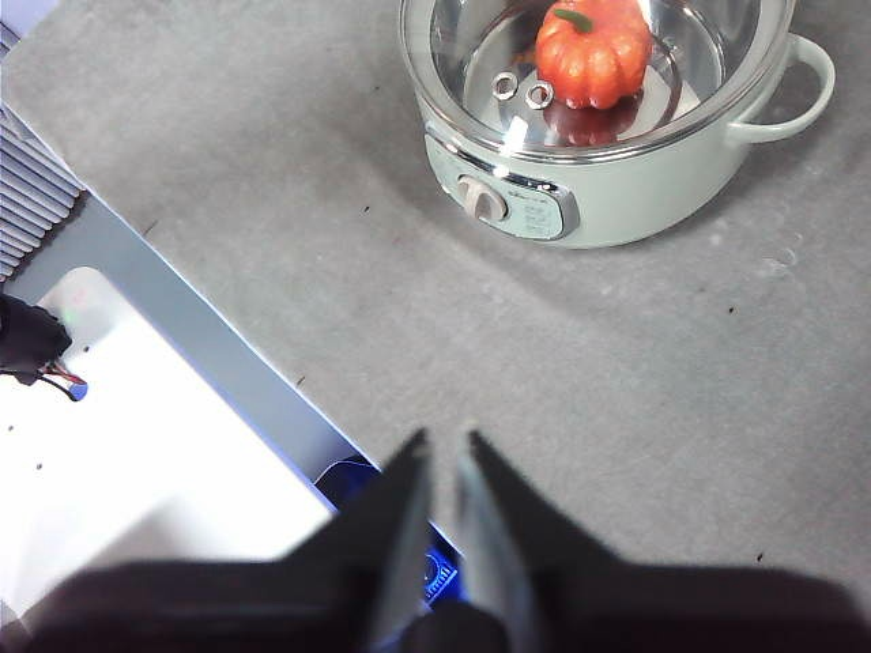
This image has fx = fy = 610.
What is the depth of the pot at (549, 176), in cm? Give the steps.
True size ≈ 22.7 cm
Edge pixels: (423, 124), (810, 124)
Size in pixels = 810 - 423 = 387 px
Distance from the camera = focal length · true size / size in pixels = 610 · 22.7 / 387 = 35.8 cm
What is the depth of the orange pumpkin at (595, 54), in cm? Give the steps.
True size ≈ 7.5 cm
Edge pixels: (536, 54), (649, 54)
Size in pixels = 649 - 536 = 113 px
Distance from the camera = focal length · true size / size in pixels = 610 · 7.5 / 113 = 40.5 cm
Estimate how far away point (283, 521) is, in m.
0.520
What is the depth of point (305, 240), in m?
0.535
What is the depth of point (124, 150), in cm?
60.9
